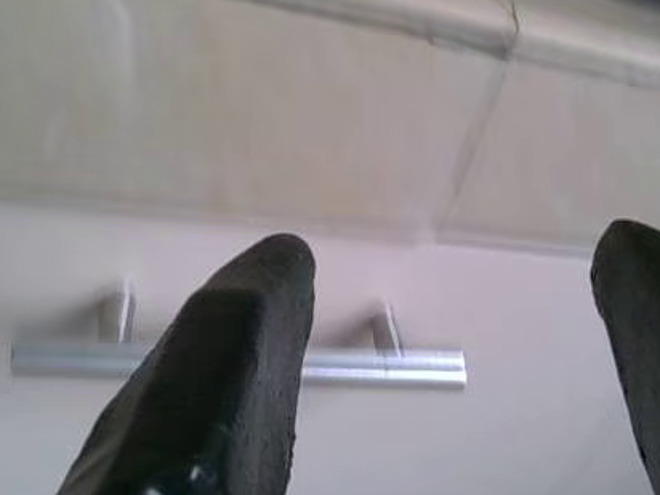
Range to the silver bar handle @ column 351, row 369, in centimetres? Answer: 23.5 centimetres
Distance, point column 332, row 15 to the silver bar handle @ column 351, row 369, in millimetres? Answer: 125 millimetres
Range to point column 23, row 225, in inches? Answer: 8.0 inches
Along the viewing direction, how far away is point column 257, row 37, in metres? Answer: 0.169 metres
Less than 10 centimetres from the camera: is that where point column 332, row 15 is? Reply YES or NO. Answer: NO
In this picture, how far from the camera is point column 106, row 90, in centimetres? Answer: 17.5 centimetres
